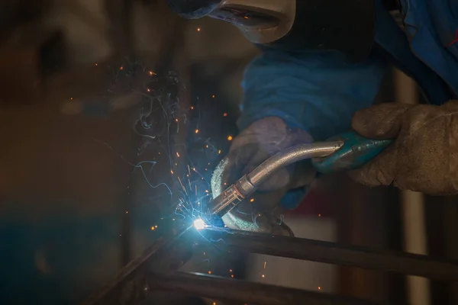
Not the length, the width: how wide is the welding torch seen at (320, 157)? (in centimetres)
Something like 4.6 centimetres.
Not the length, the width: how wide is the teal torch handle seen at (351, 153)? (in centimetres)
Something like 4.7 centimetres.
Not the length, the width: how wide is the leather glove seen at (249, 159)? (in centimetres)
Something like 12.1 centimetres.
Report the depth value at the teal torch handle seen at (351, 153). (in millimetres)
661 millimetres, roughly.
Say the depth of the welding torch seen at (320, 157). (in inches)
The camera is 26.4 inches from the welding torch seen at (320, 157).
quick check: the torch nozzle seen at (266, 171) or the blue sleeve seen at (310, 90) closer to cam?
The torch nozzle is nearer.
